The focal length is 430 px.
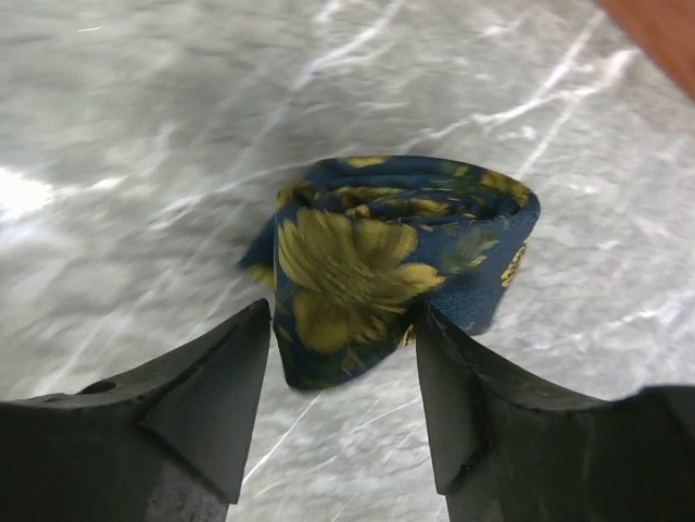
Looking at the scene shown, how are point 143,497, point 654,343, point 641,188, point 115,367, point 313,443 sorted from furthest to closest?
1. point 654,343
2. point 641,188
3. point 313,443
4. point 115,367
5. point 143,497

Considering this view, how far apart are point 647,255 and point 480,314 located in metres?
0.196

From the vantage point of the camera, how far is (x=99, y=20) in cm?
11.9

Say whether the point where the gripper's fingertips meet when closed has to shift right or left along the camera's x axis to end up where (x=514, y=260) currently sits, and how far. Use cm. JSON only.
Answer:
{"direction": "right", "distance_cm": 5.8}

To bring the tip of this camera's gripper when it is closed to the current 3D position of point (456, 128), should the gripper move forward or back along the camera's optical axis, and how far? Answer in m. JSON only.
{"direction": "forward", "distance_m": 0.030}

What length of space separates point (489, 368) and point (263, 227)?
0.104m

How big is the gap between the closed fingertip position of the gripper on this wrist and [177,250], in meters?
0.063

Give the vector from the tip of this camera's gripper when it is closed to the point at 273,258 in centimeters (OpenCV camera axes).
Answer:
(-2.7, -1.9, 1.8)

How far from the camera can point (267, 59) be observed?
0.460 feet

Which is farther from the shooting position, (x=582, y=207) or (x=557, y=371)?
(x=557, y=371)

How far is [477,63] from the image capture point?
0.171 meters

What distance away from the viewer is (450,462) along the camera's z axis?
0.308ft

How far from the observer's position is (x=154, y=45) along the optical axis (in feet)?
0.415

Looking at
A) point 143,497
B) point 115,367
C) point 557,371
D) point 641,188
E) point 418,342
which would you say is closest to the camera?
point 143,497

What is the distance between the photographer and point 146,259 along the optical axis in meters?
0.151

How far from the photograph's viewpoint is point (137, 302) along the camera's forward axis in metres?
0.156

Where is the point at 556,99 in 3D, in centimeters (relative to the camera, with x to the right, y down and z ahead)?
(9.2, -7.3, 19.4)

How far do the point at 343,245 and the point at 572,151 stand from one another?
0.151 meters

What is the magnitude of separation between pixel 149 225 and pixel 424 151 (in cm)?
11.0

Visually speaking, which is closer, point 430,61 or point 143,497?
point 143,497

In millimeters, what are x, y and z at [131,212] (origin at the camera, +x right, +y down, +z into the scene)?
(-75, -16, 143)

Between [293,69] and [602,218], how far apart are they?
0.633ft

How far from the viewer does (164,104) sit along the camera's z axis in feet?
0.439

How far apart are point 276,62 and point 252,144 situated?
28mm

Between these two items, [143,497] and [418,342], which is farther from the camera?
[418,342]

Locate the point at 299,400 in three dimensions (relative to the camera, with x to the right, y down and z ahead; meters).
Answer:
(-0.027, 0.069, 0.207)

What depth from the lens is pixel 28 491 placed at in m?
0.047
